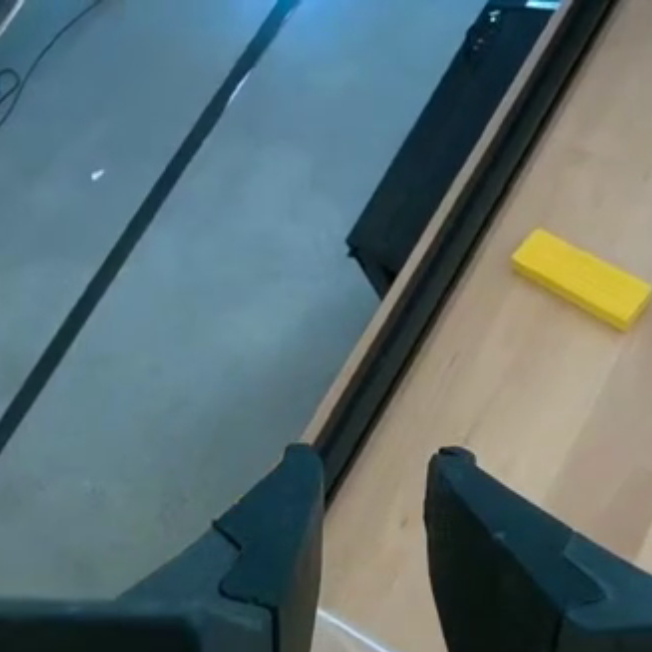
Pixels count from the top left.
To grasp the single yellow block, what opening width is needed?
It's about 3.0 cm across.
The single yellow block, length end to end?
Best guess, 7.5 cm.
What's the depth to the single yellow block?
The single yellow block sits about 34.7 cm away.
